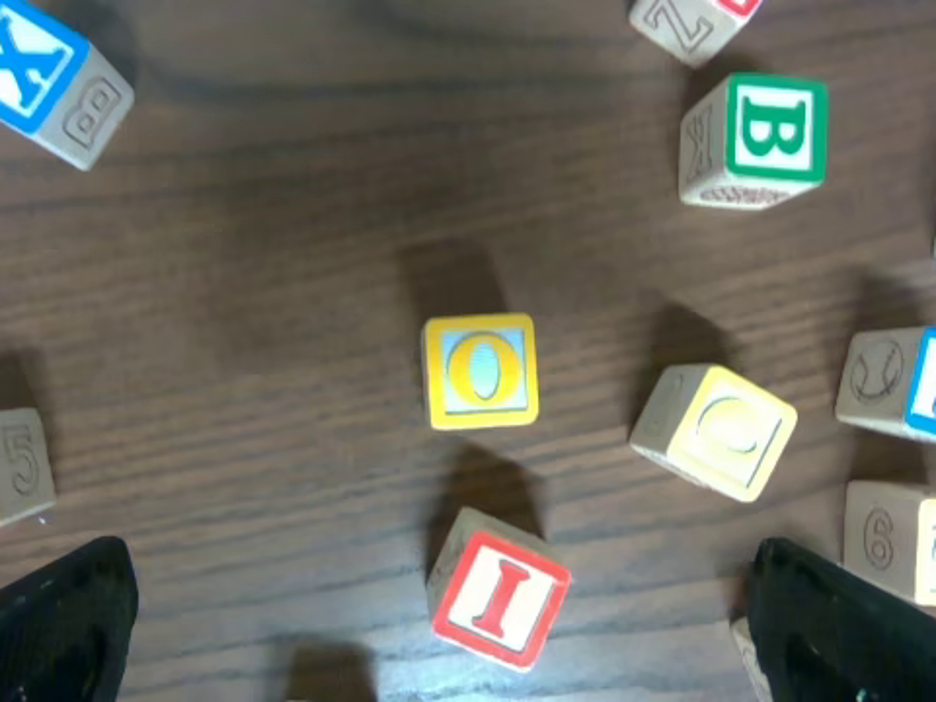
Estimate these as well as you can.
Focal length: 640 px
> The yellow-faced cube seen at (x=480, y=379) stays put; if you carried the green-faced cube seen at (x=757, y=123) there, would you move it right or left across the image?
left
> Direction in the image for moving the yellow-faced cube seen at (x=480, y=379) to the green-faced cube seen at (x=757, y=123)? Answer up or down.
up
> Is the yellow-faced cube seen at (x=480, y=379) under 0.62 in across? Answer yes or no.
no
